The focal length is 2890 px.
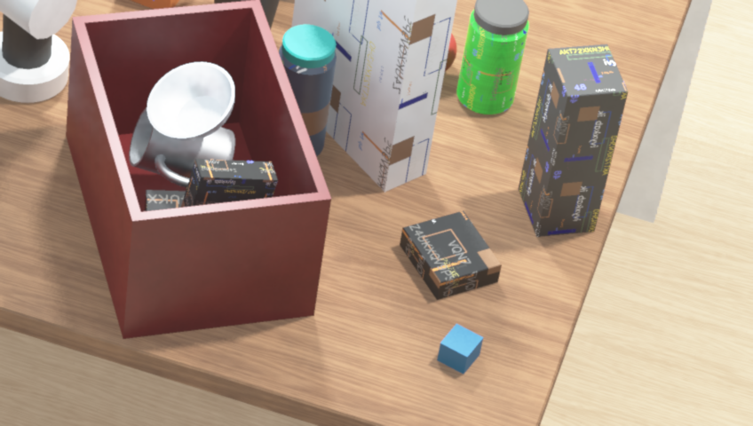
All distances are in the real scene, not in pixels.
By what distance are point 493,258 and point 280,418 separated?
2.484 feet

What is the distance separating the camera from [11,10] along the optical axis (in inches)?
120.26

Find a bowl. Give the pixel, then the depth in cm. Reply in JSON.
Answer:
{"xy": [191, 101], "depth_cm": 299.0}

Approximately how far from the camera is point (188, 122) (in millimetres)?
2976

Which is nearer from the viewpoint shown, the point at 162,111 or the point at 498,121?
the point at 162,111

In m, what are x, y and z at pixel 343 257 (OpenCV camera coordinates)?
(-0.035, 0.047, 3.026)

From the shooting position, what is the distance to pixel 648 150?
12.932ft

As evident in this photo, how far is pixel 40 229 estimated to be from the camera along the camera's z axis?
9.856ft

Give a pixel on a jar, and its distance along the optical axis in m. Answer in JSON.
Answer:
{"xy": [493, 55], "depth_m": 3.139}

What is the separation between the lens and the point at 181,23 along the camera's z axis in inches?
118.95

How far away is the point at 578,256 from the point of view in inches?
120.76

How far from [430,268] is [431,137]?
6.68 inches

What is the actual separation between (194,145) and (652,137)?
3.599 feet

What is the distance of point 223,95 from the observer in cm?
297.6

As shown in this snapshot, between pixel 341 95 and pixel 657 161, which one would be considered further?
pixel 657 161

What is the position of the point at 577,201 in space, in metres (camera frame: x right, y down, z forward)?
(0.213, -0.013, 3.054)

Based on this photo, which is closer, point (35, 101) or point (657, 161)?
point (35, 101)

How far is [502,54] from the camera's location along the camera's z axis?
3138 mm

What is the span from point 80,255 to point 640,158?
1185 mm
